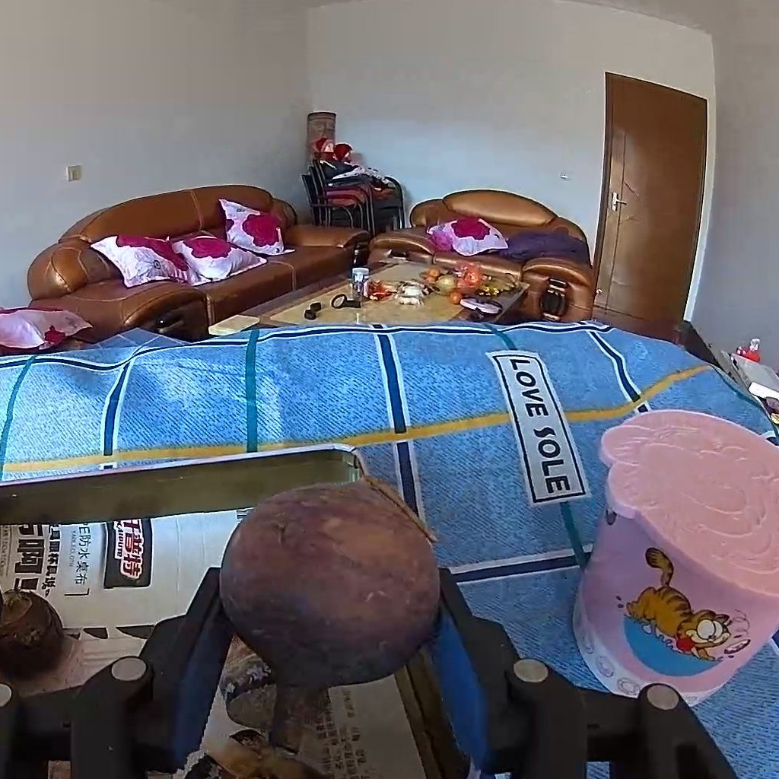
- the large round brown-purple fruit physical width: 4.5 centimetres
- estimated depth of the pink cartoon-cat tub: 9.8 centimetres
